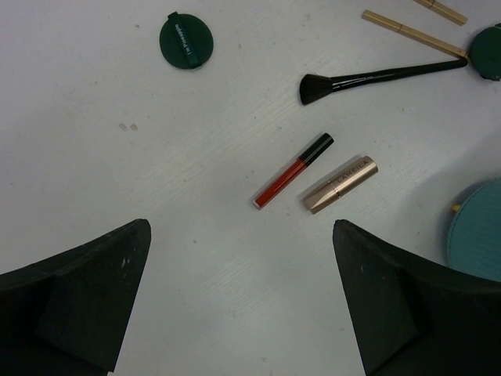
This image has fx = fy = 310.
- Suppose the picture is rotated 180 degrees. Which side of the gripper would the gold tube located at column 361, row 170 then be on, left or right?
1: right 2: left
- 2
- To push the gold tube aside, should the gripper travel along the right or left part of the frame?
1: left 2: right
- 2
